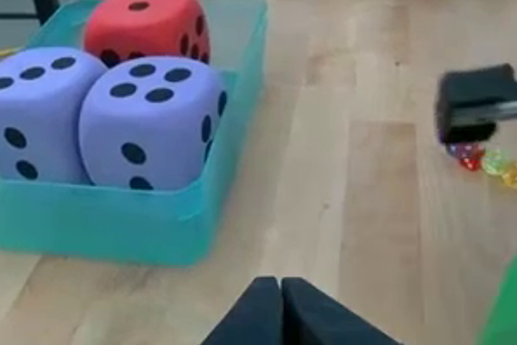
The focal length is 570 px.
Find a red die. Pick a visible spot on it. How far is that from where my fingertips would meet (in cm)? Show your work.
Where the fingertips would meet: at (278, 295), depth ≈ 11.0 cm
Red die: at (148, 25), depth ≈ 41.0 cm
Forward = object depth − fingertip depth = 41.0 − 11.0 = 30.0 cm
Right of the fingertips ≈ -6.6 cm
Down from the fingertips ≈ -14.4 cm
Total distance = √(forward² + right² + down²) = √(30.0² + (-6.6)² + (-14.4)²) = 33.9 cm
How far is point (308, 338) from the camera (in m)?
0.081
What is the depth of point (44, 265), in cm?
35.8
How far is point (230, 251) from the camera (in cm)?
35.2
